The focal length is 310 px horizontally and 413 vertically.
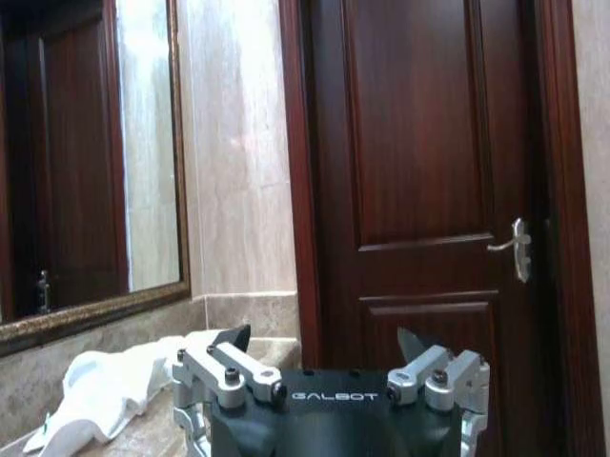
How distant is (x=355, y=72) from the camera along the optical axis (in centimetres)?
110.6

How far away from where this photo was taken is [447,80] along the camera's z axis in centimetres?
101.5

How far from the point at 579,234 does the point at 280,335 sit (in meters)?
0.886

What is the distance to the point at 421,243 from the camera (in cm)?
104.1

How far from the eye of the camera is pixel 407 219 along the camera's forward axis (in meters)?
1.055

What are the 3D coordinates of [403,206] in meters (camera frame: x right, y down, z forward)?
(0.324, -0.066, 1.058)

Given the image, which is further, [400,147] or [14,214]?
[14,214]

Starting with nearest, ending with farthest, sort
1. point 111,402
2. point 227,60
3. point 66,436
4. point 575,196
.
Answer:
point 66,436
point 111,402
point 575,196
point 227,60

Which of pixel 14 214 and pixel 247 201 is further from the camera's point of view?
pixel 14 214

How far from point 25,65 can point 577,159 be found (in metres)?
2.326

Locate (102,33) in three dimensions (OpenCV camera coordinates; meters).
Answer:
(-0.967, -0.697, 1.447)

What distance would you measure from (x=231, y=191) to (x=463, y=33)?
2.896ft

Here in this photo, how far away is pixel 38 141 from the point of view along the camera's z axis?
1.573 m

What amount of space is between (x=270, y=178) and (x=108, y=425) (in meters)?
0.712

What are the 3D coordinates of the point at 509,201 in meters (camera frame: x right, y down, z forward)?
(0.625, -0.071, 0.959)

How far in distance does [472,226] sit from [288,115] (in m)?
0.661

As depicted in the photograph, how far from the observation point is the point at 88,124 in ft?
4.848

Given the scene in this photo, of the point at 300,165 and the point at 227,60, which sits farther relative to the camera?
the point at 227,60

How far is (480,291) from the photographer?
987 mm

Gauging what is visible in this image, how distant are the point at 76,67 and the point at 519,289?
2005mm

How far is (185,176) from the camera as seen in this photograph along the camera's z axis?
1.079 metres

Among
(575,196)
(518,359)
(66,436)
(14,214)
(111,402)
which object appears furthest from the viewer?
(14,214)

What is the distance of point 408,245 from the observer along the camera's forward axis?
105.4 cm
